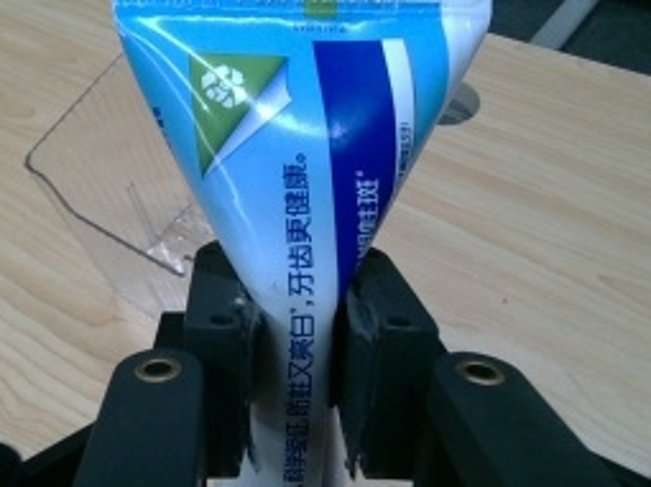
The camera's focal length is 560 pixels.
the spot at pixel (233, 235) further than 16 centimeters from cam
no

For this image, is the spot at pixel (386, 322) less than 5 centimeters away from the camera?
no

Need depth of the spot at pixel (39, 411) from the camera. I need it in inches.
~10.3 inches

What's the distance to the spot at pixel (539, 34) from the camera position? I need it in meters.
~1.458 meters

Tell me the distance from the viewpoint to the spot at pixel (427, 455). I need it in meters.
~0.078 meters

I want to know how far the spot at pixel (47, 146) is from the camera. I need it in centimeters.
~22.8 centimeters

